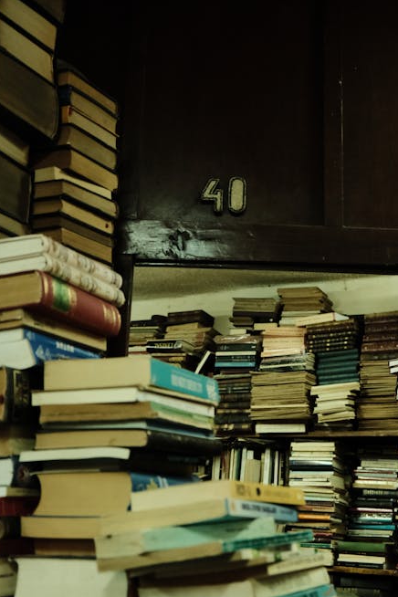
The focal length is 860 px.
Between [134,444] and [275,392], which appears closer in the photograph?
[134,444]

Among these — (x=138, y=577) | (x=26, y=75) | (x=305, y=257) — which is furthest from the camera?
(x=305, y=257)

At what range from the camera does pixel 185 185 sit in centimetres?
334

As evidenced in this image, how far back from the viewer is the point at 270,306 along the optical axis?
5468 millimetres

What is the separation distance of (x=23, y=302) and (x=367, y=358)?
3.38 m

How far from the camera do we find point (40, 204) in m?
2.76

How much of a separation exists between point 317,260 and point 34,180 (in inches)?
43.9

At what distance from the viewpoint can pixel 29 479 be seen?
6.70ft

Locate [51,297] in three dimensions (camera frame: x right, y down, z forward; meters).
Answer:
(-0.35, 0.00, 2.06)

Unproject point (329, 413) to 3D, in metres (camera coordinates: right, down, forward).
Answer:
(0.76, 0.67, 5.00)

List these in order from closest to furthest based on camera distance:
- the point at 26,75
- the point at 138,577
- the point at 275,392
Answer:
the point at 138,577
the point at 26,75
the point at 275,392

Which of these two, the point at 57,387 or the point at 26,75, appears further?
the point at 26,75

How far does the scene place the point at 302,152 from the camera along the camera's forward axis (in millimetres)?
3391

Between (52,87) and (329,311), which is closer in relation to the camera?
(52,87)

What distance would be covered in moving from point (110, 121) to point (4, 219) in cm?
70

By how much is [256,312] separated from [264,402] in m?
0.63

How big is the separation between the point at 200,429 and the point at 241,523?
0.47 m

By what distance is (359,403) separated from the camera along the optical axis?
5.04 meters

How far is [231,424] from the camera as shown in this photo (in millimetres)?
5249

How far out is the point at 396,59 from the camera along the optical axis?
3480 mm

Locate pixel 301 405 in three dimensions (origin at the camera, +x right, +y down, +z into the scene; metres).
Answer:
(0.60, 0.62, 5.02)

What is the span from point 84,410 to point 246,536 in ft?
1.61

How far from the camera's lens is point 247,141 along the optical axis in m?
3.38
